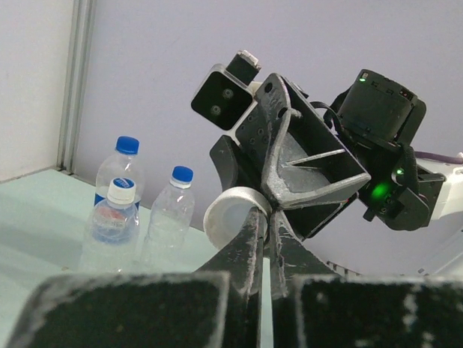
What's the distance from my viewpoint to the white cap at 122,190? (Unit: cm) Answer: about 38.8 centimetres
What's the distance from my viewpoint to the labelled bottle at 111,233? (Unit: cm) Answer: about 42.1 centimetres
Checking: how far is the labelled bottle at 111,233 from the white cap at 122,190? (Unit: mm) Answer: about 74 millimetres
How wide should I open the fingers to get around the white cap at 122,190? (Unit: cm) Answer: about 3.0 centimetres
